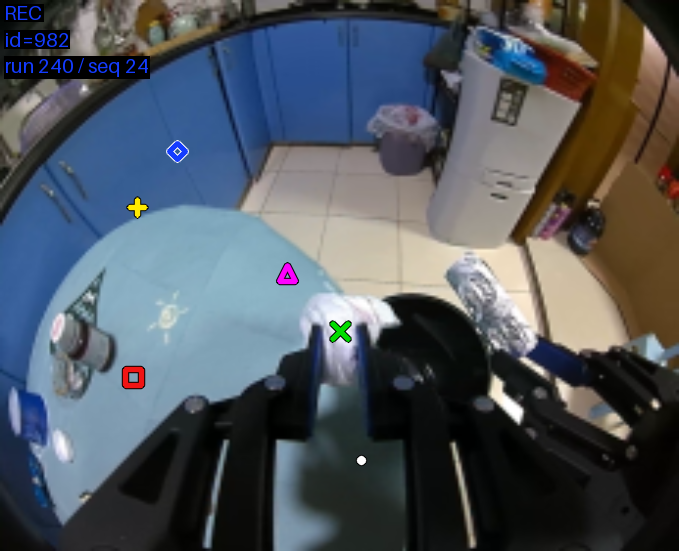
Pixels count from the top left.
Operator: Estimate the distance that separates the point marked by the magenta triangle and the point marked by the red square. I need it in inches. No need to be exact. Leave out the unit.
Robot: 7
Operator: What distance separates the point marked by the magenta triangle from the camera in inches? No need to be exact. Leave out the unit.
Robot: 9
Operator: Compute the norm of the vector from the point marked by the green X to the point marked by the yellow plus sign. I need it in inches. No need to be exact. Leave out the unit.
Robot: 27
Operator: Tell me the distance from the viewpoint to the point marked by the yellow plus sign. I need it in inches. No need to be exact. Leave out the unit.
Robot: 20
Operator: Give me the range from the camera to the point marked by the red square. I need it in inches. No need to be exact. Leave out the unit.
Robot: 7
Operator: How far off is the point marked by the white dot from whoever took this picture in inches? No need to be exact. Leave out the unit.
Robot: 6
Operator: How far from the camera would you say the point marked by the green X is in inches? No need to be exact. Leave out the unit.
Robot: 4
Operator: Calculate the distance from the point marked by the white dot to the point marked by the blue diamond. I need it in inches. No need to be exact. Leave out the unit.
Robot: 34
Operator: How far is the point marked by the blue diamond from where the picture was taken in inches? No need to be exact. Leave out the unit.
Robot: 25
